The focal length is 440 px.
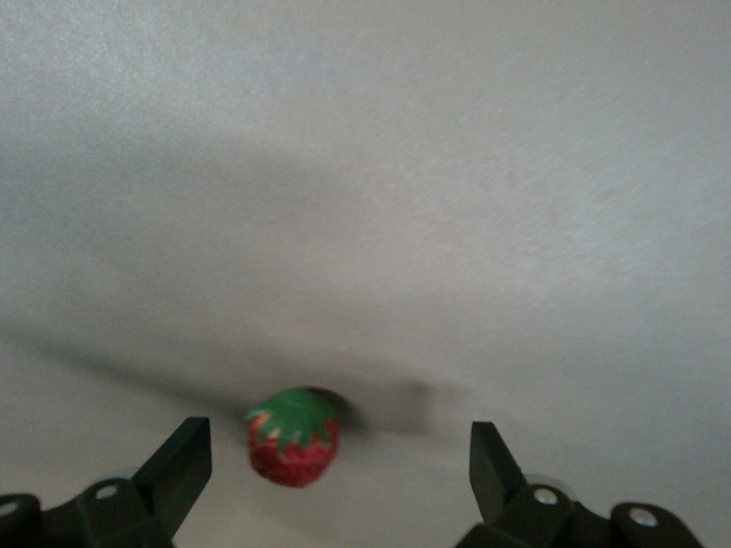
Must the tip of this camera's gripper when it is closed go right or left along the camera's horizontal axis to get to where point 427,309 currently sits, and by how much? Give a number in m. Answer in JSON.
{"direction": "right", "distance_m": 0.031}

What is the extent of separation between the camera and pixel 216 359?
15.9cm

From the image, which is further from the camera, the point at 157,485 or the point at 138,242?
the point at 138,242

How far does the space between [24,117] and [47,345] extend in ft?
0.257

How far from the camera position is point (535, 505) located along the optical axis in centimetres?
10.2

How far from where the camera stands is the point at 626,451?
16.8 cm

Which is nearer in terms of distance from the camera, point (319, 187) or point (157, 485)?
point (157, 485)

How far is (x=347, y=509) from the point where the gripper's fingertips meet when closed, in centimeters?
2.8

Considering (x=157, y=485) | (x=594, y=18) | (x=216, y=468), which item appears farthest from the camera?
(x=216, y=468)

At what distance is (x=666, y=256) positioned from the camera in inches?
6.12

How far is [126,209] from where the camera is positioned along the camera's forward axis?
150mm

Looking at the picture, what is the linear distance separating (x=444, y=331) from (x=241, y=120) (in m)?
0.100

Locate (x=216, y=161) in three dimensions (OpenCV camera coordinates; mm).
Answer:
(-51, -39, 148)

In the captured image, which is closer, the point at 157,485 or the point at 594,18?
the point at 157,485

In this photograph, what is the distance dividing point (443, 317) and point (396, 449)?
53 mm

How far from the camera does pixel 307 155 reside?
0.148 metres

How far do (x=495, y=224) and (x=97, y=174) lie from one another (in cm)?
13.6

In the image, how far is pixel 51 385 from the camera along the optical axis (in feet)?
0.525

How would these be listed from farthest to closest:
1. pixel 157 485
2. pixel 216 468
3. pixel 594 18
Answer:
pixel 216 468 → pixel 594 18 → pixel 157 485

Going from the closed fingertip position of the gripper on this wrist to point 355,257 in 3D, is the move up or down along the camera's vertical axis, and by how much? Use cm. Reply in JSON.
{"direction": "up", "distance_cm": 7.0}

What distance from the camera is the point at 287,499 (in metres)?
0.169

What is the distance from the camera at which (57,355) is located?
0.520ft

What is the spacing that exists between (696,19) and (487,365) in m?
0.132

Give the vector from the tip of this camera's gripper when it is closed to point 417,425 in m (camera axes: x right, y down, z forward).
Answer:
(0.028, -0.008, 0.001)

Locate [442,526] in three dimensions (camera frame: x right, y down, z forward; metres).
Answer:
(0.029, 0.097, 0.172)

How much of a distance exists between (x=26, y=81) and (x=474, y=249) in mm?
157

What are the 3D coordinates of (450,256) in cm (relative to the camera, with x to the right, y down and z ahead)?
(2.8, -0.8, 15.4)
